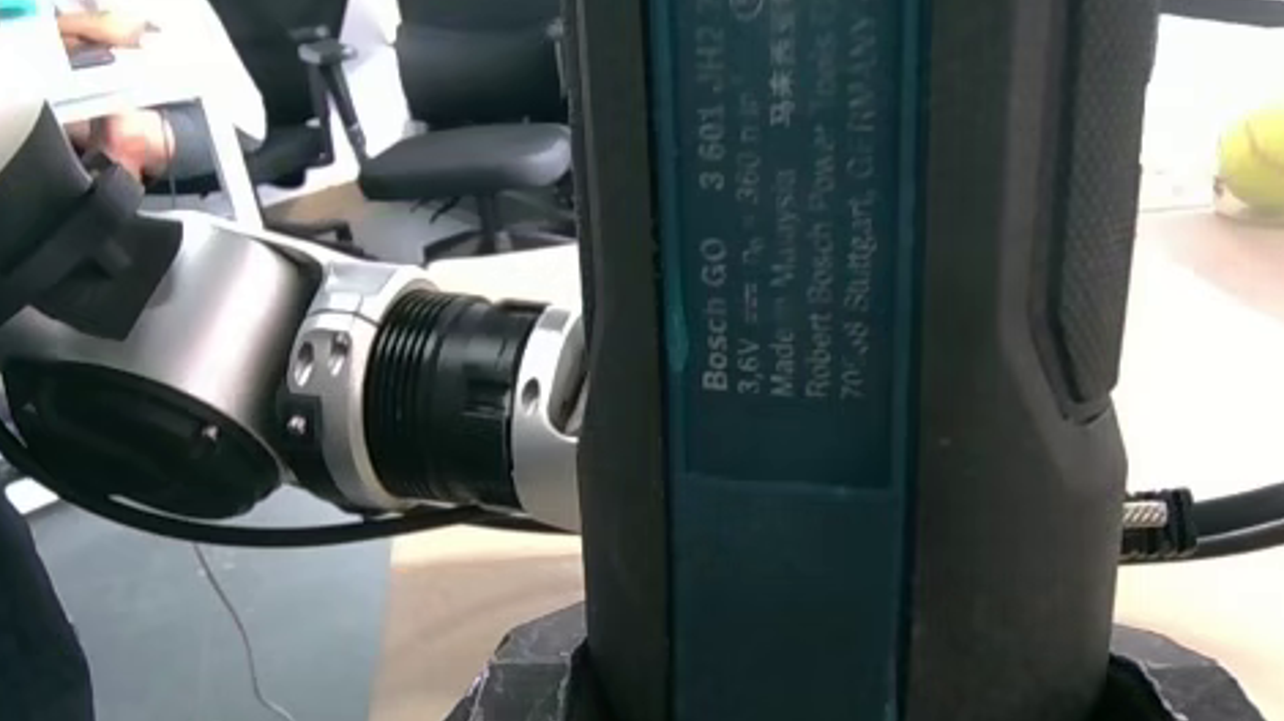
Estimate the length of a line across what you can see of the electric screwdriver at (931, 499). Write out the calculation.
Actual span ≈ 3.5 cm
Endpoints: (583, 499), (1121, 499)
Span in the image = 1121 - 583 = 538 px
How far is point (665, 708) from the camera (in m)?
0.073
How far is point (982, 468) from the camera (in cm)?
6.3
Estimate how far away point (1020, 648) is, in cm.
6.8
